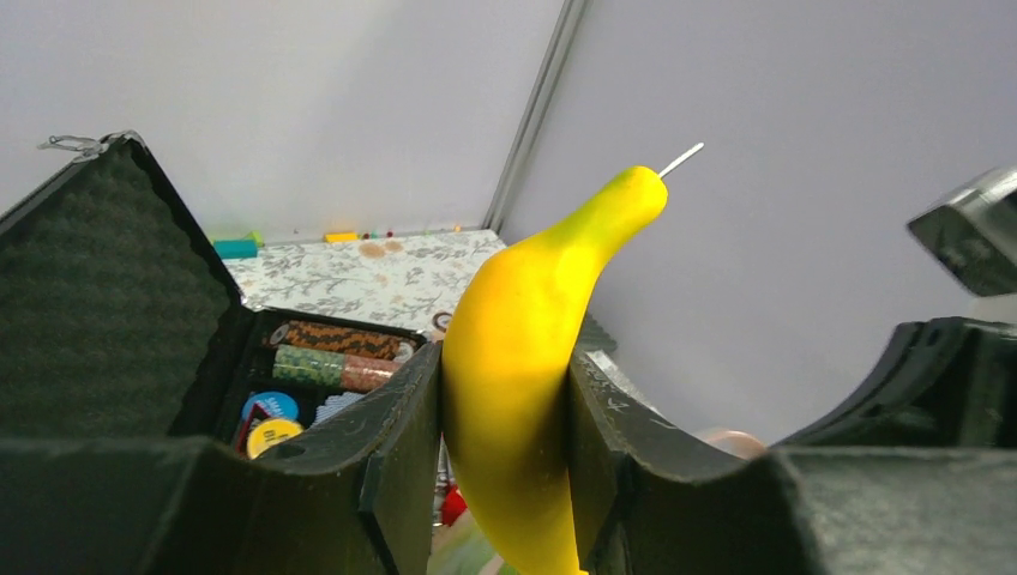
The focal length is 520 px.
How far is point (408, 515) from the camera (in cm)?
9.4
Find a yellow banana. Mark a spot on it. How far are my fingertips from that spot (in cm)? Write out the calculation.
Where the fingertips would meet: at (503, 358), depth: about 14.9 cm
Yellow banana: at (517, 318), depth: about 11.8 cm
Forward = object depth - fingertip depth = 11.8 - 14.9 = -3.1 cm
Right of the fingertips: about 0.4 cm
Down from the fingertips: about -1.3 cm
Distance = sqrt(forward^2 + right^2 + down^2) = sqrt((-3.1)^2 + 0.4^2 + (-1.3)^2) = 3.4 cm
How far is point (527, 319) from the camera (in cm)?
11.8
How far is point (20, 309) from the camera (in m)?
0.322
